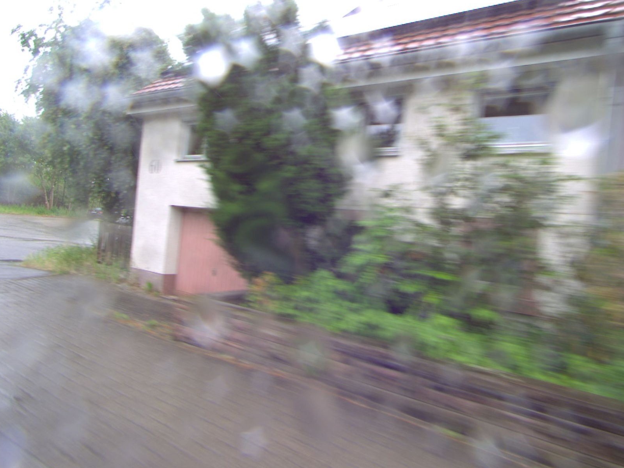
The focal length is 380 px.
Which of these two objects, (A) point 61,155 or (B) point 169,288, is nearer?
(B) point 169,288

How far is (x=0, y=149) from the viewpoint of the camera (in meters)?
34.0

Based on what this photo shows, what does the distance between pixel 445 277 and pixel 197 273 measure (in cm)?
602

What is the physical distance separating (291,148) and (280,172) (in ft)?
1.69

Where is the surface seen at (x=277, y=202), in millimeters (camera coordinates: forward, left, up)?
(4511, 399, 344)

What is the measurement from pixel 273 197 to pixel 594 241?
128 inches

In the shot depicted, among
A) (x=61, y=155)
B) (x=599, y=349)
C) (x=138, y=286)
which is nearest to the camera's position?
(x=599, y=349)

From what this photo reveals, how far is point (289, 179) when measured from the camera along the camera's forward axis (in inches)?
175

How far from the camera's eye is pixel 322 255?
5265 millimetres

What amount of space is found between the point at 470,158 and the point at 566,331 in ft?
6.09

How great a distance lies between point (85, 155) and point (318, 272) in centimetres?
723

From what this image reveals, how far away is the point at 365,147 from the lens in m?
4.48

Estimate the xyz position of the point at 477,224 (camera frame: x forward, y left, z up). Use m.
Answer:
(4.19, -1.83, 0.10)

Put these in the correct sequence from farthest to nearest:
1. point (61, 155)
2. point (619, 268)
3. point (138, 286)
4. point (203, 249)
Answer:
point (61, 155) → point (138, 286) → point (203, 249) → point (619, 268)

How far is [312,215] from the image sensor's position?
486 cm

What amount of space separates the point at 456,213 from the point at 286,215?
6.54ft

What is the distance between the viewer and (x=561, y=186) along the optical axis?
3.66 metres

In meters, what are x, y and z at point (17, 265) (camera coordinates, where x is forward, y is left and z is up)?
(9.44, 6.96, -0.72)

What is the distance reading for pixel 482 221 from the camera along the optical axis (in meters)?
3.95

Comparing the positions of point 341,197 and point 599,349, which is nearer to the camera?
point 599,349

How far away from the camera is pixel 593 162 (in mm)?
4372

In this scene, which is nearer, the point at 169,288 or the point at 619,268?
the point at 619,268

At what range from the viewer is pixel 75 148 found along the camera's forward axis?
31.0 ft
